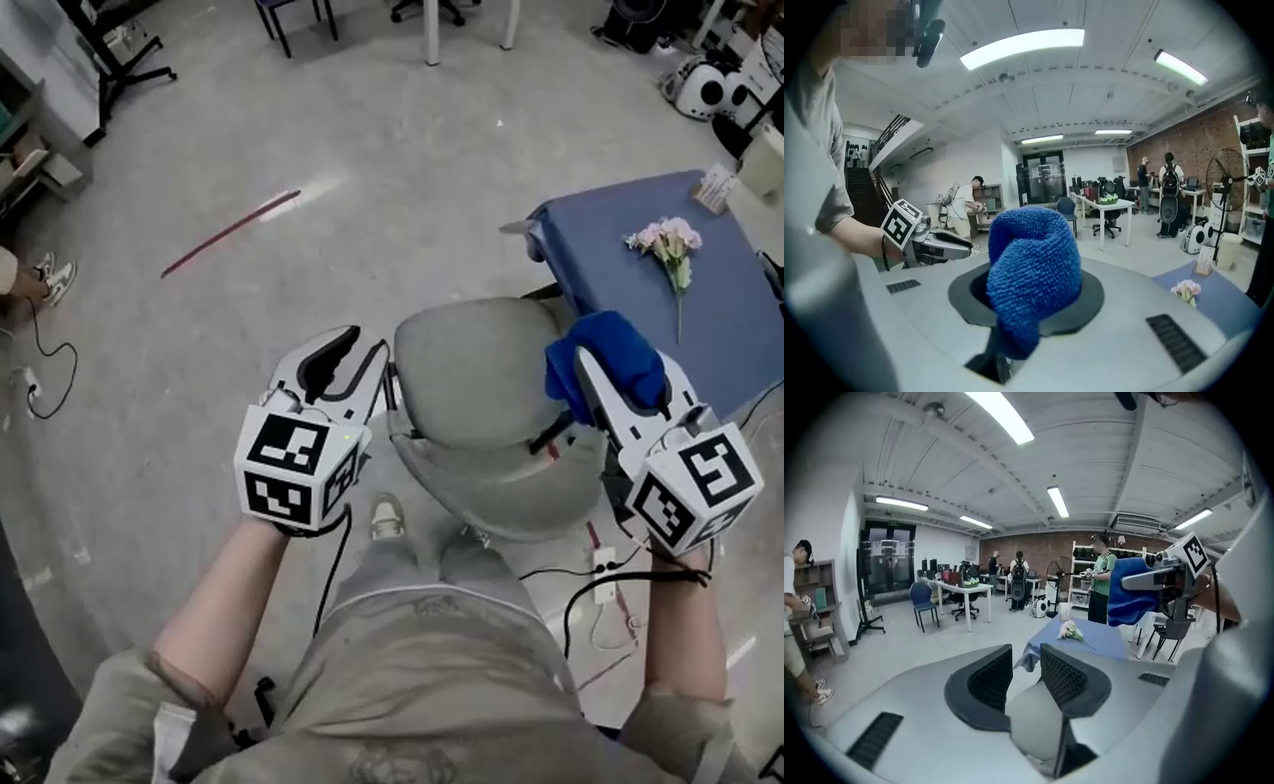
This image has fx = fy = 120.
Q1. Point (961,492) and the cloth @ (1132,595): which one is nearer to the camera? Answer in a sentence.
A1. The cloth @ (1132,595) is closer.

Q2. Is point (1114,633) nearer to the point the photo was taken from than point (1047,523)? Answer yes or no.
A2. Yes.

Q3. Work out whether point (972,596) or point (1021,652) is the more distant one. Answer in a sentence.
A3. Point (972,596) is further away.

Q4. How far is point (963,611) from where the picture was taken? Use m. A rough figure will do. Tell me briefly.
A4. Roughly 2.5 meters from the viewpoint.

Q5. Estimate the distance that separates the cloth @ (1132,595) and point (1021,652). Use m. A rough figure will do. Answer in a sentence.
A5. The distance is about 1.6 meters.

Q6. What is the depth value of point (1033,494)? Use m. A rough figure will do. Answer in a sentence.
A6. I'd estimate 2.3 meters.

